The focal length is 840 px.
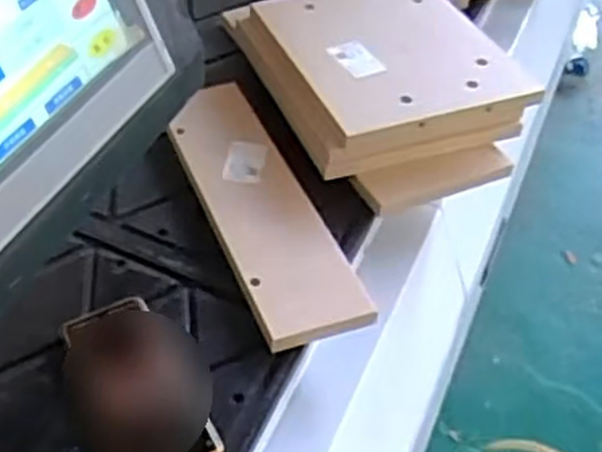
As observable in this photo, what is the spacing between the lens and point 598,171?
2193 mm

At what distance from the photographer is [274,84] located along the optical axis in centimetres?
95.1

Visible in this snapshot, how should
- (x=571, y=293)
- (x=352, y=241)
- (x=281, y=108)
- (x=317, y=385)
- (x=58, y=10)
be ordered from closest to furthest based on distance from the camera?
1. (x=58, y=10)
2. (x=317, y=385)
3. (x=352, y=241)
4. (x=281, y=108)
5. (x=571, y=293)

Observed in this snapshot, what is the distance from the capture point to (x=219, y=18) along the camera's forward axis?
1.07 metres

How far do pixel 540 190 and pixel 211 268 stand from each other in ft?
4.75

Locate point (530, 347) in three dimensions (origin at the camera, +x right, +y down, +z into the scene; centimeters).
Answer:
(44.2, 23.3, 181.4)

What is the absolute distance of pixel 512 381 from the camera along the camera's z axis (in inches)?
69.47

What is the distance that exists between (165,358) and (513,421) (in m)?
1.18

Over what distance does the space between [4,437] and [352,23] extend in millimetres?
605

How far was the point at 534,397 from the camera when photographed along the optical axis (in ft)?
5.81

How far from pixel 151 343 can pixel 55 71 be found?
36.5cm

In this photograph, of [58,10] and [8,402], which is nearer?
[58,10]

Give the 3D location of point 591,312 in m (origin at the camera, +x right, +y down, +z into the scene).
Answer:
(0.586, 0.169, 1.900)

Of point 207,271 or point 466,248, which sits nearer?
point 207,271

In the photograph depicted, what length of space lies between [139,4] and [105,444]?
1.165ft

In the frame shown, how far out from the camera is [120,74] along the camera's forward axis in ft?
1.43

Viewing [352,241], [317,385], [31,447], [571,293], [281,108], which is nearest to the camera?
[31,447]

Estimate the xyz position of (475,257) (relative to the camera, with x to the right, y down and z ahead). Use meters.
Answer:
(0.182, 0.031, 0.960)

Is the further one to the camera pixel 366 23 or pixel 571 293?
pixel 571 293

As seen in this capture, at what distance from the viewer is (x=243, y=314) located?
0.76 meters

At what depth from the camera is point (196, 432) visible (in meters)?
0.67

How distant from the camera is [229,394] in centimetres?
70.3

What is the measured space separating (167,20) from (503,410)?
1.43 m
